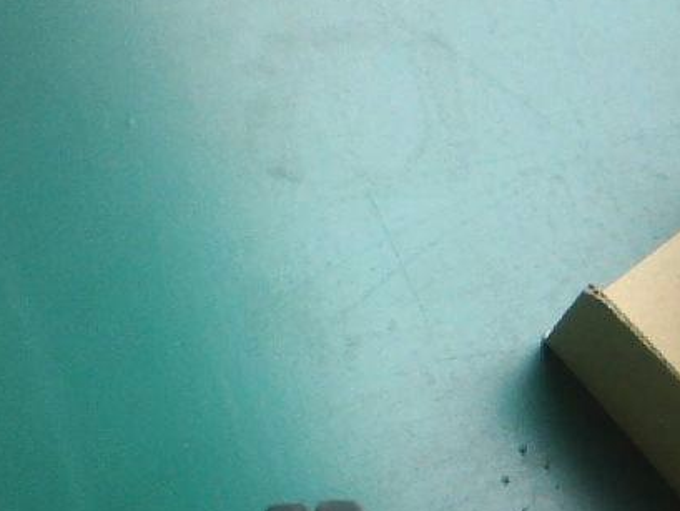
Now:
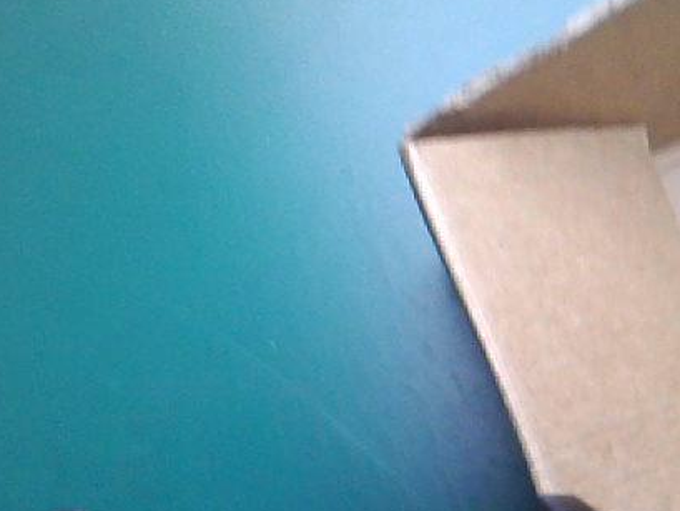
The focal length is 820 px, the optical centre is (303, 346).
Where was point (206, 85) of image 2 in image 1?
out of view
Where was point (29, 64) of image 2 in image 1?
out of view
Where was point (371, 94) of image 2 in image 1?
out of view
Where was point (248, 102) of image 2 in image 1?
out of view
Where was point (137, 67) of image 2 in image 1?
out of view
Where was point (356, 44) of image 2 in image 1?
out of view
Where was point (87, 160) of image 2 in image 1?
out of view
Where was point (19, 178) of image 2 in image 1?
out of view
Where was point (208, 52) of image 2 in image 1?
out of view
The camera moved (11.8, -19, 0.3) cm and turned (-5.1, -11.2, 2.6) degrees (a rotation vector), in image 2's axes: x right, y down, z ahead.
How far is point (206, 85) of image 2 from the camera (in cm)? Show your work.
In image 1: out of view, so can't triangulate
Depth ~ 35.3 cm
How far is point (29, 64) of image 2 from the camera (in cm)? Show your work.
In image 1: out of view, so can't triangulate
Depth ~ 37.9 cm
